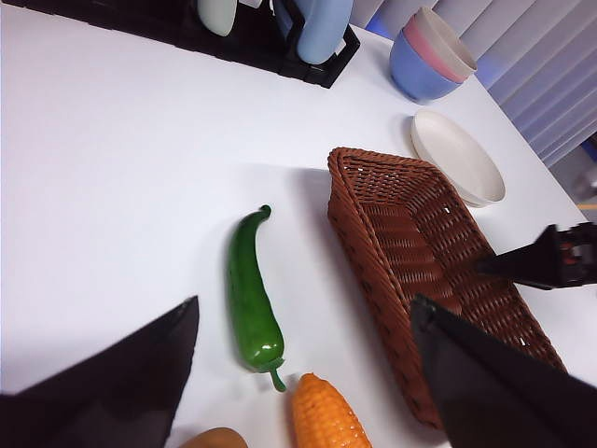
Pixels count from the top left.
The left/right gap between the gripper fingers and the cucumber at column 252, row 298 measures 0.040 m to the left.
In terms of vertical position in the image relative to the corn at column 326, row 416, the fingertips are further up.
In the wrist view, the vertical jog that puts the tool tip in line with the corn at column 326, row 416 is 0.139 m down.
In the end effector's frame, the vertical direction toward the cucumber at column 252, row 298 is down.
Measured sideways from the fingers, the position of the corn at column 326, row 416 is 0.014 m to the right.
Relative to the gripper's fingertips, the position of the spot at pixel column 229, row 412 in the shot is lower.
